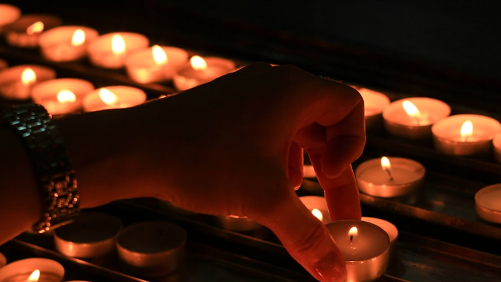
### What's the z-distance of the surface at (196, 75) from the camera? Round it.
90 cm

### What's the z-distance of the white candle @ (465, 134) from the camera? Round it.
79 cm

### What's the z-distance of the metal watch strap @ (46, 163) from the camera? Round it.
60 cm

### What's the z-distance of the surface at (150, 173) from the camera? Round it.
61 cm

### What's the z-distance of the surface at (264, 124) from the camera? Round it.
62 cm

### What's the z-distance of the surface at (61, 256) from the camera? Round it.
77 cm

